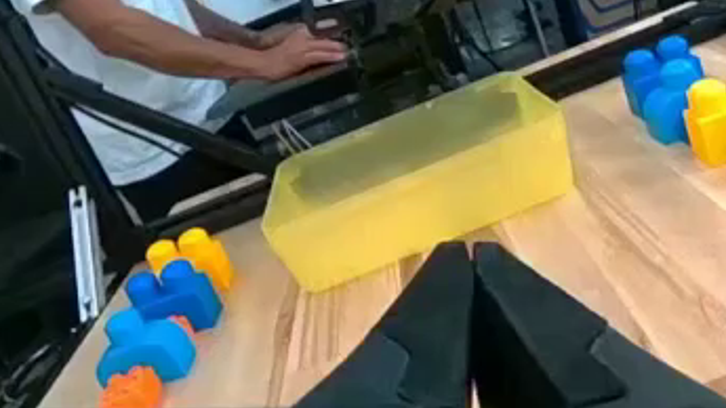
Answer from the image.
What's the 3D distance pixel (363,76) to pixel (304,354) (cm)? 33.6 cm
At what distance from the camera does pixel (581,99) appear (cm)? 71.5 cm
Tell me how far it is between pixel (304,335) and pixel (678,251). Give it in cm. 26.7 cm
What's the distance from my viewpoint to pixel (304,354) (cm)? 48.9 cm
